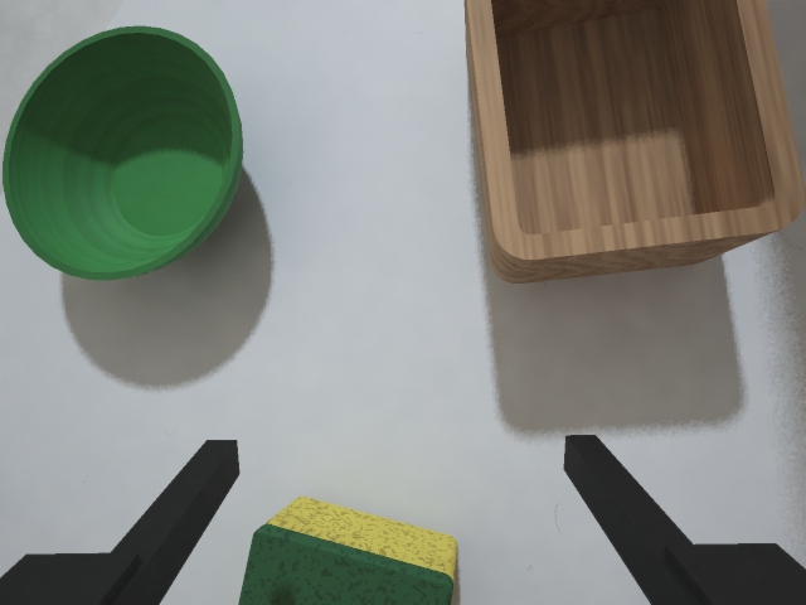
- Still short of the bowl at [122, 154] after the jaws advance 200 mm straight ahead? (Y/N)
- N.
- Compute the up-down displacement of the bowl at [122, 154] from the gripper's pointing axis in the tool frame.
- 85 mm up.
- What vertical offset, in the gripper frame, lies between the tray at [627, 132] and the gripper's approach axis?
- 89 mm up.
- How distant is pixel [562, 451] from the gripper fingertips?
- 85 mm.
